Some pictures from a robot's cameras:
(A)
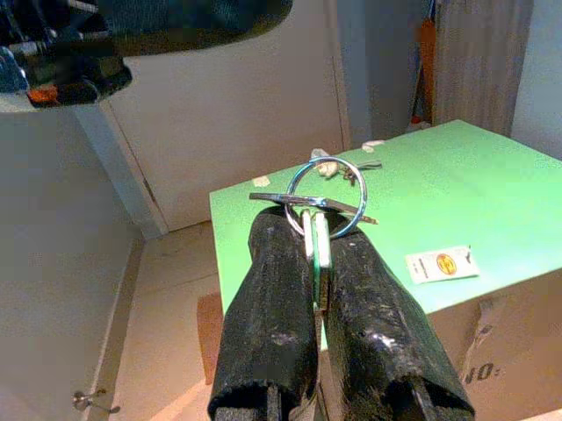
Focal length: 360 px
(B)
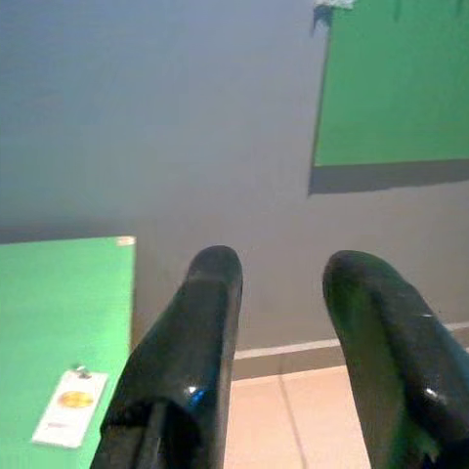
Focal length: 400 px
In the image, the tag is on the left.
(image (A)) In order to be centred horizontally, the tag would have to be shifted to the left.
